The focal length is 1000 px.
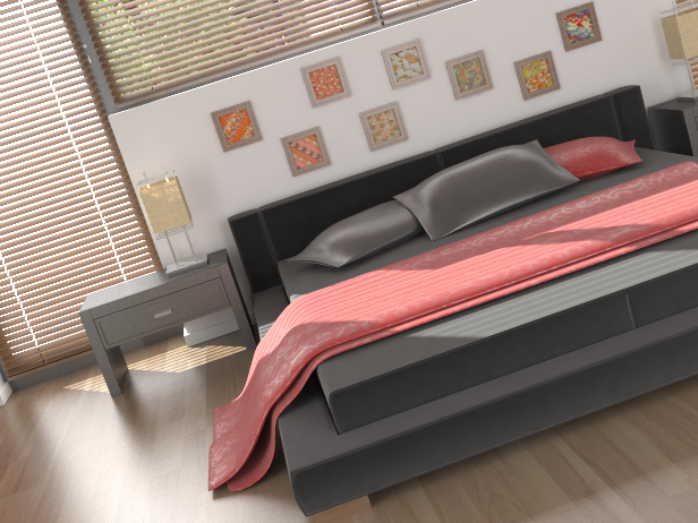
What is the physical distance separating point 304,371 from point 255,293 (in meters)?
1.76

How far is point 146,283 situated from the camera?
472cm

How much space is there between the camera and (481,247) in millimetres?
3783

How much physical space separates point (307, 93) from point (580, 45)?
141 cm

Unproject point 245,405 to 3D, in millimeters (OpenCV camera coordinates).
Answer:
(-384, 537, 3743)

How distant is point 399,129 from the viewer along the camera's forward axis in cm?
504

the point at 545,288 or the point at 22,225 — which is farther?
the point at 22,225

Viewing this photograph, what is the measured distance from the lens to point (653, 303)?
9.57ft

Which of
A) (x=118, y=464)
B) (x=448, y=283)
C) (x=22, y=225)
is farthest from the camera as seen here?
(x=22, y=225)

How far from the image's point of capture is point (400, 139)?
5046 mm

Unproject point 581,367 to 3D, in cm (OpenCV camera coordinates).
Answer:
(65, 29, 277)

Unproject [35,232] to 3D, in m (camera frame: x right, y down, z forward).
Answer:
(-1.61, -0.15, 5.22)

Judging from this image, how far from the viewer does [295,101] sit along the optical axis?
16.2 feet

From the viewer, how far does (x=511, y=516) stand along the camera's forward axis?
8.16 ft

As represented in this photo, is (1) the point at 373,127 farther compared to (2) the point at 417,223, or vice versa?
(1) the point at 373,127

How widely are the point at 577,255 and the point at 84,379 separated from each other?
284 cm

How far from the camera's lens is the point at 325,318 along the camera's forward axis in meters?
3.41

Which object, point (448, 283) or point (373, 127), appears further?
point (373, 127)

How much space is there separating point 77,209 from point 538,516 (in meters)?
3.40

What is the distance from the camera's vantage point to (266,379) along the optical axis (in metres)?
3.34

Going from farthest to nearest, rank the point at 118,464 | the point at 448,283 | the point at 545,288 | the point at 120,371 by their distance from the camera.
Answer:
the point at 120,371, the point at 118,464, the point at 448,283, the point at 545,288

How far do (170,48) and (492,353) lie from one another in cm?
289

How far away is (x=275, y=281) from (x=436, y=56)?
4.52ft
